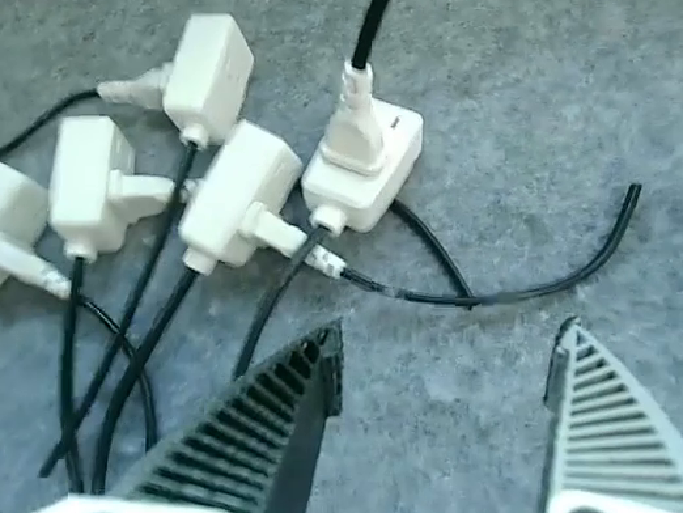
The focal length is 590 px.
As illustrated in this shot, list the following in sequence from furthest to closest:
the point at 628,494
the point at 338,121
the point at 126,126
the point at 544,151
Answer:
1. the point at 126,126
2. the point at 544,151
3. the point at 338,121
4. the point at 628,494

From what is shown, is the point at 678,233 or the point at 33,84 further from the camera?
the point at 33,84

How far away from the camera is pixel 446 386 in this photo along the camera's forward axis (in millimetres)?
201

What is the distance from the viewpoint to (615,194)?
0.22 metres

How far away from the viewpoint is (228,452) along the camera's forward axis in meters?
0.09

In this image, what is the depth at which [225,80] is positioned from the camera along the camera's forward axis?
0.24 m

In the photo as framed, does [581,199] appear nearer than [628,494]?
No

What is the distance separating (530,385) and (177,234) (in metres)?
0.15

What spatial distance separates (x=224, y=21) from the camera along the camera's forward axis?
0.24 metres

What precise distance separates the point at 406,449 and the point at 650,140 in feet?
0.49

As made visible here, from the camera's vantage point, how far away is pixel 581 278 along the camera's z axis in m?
0.20

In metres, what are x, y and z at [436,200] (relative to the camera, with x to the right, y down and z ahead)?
(0.037, -0.022, 0.230)

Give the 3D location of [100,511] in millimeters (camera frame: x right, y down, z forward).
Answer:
(-30, 32, 77)

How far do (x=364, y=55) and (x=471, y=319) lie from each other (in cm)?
9.8

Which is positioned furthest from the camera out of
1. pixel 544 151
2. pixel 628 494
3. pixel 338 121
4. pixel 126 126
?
pixel 126 126

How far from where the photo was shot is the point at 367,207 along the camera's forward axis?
20.4 centimetres

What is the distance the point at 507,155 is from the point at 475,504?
12.9cm

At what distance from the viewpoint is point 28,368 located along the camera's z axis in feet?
0.77

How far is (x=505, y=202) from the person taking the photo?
224 millimetres

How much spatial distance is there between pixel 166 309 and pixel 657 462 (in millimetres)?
177

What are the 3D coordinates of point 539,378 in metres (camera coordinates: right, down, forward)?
(0.067, 0.041, 0.196)

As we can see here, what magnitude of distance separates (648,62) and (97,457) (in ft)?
0.85

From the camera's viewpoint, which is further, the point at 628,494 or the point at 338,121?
the point at 338,121
